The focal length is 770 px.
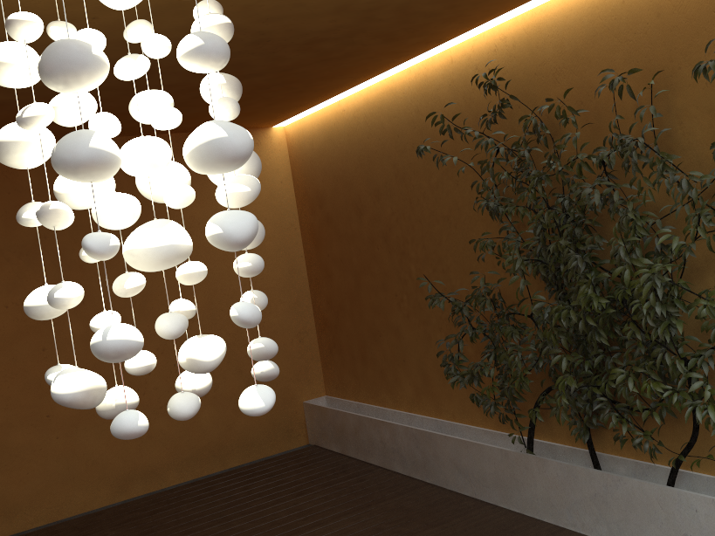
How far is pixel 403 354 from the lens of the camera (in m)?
6.16

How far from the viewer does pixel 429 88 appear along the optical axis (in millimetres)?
5341

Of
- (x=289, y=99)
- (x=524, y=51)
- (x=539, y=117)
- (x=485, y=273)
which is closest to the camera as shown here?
(x=539, y=117)

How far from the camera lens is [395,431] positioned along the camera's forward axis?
595cm

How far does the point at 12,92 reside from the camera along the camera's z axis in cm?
456

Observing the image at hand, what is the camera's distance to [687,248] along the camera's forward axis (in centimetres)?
337

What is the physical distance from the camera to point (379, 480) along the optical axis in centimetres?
589

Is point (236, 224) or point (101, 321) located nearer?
point (236, 224)

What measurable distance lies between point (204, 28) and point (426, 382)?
4.43 metres

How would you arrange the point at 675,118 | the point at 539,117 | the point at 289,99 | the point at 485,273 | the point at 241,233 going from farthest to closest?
the point at 289,99 > the point at 485,273 > the point at 539,117 > the point at 675,118 > the point at 241,233

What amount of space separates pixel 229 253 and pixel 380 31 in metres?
3.15

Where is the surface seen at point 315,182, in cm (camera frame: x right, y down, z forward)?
(-38, -78, 697)

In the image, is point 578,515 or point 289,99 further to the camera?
point 289,99

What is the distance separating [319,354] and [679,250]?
4.52m

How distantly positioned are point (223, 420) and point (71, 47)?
569cm

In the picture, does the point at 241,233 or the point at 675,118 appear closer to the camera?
the point at 241,233

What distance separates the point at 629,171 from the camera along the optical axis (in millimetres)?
4016

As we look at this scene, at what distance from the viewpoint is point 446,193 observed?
5365 millimetres

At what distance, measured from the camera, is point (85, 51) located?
156 cm

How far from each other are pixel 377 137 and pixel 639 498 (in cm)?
324

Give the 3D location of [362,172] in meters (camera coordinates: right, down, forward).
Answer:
(0.04, -0.78, 6.26)

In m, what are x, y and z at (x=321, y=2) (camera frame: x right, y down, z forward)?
(-0.17, -1.29, 3.71)

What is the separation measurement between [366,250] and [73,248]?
2.39 metres
